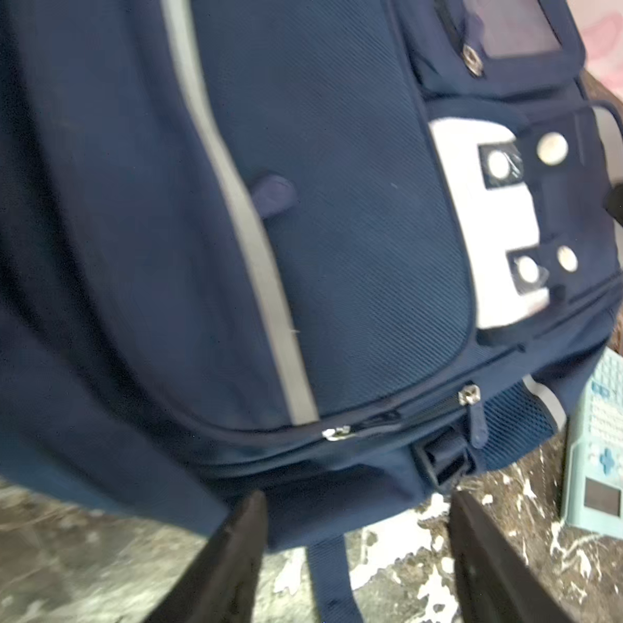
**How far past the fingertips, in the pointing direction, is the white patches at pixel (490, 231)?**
13.1 cm.

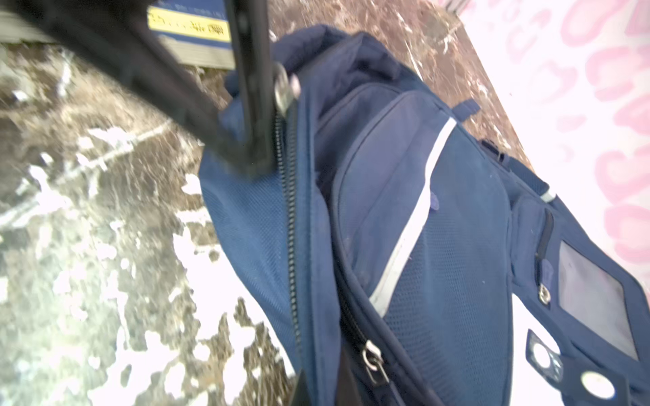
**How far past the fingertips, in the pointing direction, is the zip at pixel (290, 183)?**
1.5 cm.

